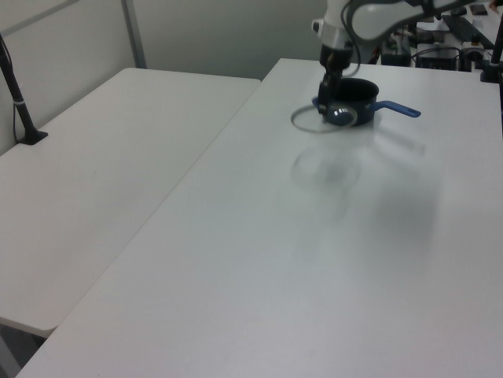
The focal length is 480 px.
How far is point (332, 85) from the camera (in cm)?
117.7
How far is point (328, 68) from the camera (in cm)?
113.8
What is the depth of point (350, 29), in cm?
97.8
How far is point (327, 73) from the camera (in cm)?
114.7
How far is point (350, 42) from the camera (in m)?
1.09
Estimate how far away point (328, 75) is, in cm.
115.0
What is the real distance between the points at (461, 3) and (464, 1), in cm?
0.5
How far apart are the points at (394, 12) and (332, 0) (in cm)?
17.4
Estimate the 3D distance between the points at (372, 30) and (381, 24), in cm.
2.0
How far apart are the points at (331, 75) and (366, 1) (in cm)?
23.1
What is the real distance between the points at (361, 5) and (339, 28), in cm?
12.9
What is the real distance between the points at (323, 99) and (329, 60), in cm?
9.5
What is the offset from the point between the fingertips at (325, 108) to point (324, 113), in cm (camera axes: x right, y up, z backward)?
-0.6, -1.7, 2.9
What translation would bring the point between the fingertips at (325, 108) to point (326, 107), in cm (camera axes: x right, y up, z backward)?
-0.4, -0.5, 3.9
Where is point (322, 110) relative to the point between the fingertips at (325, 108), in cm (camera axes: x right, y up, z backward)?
-1.3, -1.2, 3.6
